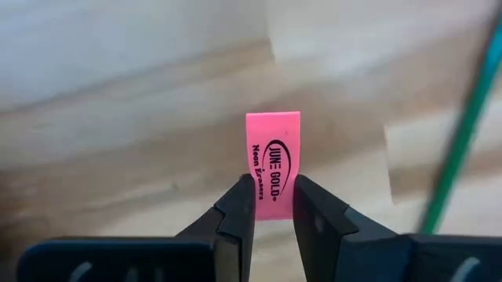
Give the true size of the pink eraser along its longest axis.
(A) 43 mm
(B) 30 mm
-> (A) 43 mm
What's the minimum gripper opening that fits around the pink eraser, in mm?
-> 19 mm.
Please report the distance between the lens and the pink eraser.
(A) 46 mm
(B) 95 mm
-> (B) 95 mm
